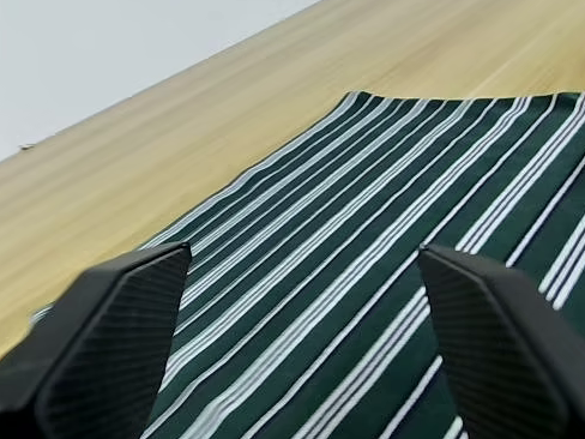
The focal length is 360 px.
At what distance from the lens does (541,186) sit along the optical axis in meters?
0.19

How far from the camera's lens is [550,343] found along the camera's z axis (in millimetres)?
55

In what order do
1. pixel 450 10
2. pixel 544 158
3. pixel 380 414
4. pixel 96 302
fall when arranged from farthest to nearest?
pixel 450 10
pixel 544 158
pixel 380 414
pixel 96 302

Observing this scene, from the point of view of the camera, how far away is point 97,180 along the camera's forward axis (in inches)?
15.68

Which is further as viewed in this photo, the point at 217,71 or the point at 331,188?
the point at 217,71

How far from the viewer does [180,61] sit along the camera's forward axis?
62.0 centimetres

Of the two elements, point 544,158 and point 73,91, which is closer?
point 544,158

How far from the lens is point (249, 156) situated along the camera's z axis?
329mm

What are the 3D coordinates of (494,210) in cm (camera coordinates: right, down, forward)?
(10.5, -0.5, 18.9)

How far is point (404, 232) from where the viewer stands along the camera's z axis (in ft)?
0.65

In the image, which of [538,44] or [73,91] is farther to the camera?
[73,91]

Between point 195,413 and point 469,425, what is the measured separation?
0.394 ft

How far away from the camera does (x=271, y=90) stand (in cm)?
44.3

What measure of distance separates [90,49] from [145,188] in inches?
13.09

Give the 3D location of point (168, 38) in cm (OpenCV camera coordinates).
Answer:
(-20.3, -29.5, 59.2)

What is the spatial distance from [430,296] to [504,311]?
3.0 centimetres

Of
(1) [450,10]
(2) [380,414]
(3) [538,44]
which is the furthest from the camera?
(1) [450,10]

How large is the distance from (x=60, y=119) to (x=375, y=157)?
517mm

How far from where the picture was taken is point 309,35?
57.9 cm

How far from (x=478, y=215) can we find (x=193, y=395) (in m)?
0.17

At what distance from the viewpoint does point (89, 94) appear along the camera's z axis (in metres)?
0.56

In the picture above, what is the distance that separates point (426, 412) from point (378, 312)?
0.04 meters

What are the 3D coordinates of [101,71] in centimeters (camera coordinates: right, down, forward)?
(-29.4, -22.8, 55.7)
